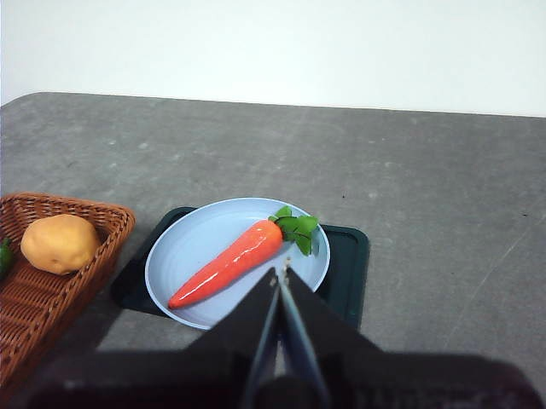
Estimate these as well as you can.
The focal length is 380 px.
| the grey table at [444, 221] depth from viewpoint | 48.1 cm. |
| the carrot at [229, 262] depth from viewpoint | 40.0 cm. |
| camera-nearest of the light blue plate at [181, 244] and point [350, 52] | The light blue plate at [181, 244]. |
